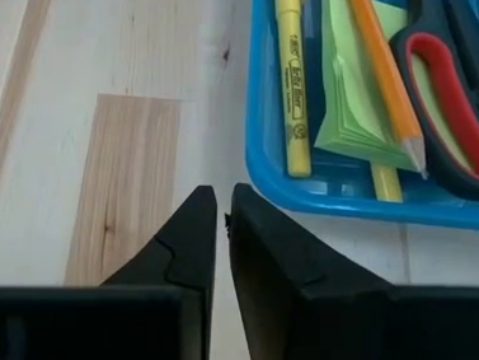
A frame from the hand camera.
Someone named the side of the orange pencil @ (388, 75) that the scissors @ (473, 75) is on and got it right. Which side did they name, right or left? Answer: Right
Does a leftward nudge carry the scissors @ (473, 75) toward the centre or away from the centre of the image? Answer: Toward the centre
